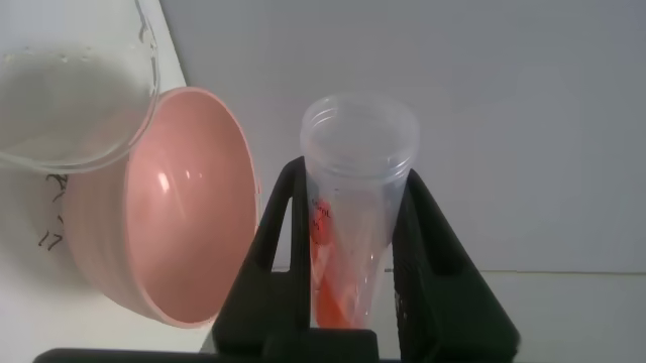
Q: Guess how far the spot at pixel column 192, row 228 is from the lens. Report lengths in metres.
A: Approximately 0.262 metres.
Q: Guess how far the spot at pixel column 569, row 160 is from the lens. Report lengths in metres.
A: Approximately 0.294 metres.
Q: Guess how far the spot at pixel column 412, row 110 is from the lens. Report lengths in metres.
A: Approximately 0.292 metres.
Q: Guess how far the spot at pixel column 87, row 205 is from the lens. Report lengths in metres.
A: Approximately 0.152 metres.
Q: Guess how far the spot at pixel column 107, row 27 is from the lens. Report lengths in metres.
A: Approximately 0.224 metres.
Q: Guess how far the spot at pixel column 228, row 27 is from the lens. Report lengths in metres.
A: Approximately 0.280 metres.
